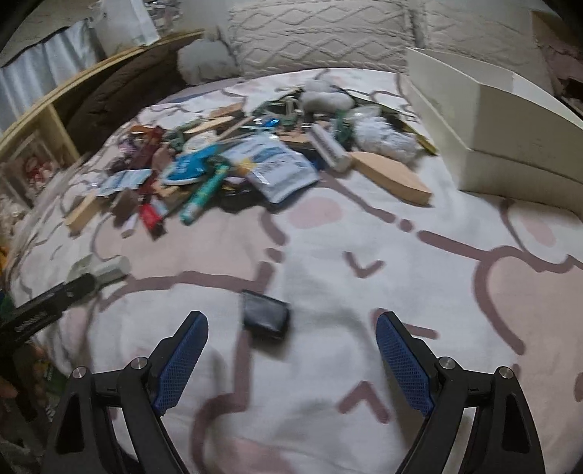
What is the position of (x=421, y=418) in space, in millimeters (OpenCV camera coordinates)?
(68, 92, 81)

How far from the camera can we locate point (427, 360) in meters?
0.068

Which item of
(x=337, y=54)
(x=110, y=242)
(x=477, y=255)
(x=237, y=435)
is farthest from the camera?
(x=337, y=54)

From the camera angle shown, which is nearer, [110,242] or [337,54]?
[110,242]

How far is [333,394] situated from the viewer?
0.101 m

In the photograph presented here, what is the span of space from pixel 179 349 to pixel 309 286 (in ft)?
0.300

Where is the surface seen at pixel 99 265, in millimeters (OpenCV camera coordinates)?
(-194, 25, 179)

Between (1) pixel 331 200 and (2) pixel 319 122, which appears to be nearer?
(1) pixel 331 200

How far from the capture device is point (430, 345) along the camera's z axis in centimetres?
10.6

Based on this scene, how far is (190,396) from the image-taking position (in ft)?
0.353

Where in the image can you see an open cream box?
[500, 139]

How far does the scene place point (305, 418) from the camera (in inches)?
3.72

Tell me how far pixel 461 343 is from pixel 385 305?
55 millimetres

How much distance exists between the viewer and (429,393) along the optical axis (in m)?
0.055

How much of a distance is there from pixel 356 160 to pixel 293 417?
22.4 centimetres

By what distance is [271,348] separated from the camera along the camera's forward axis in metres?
0.124

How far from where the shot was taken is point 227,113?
419 mm

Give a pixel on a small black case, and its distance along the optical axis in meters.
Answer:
(266, 313), 0.131 meters

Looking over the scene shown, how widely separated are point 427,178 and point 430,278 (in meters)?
0.121
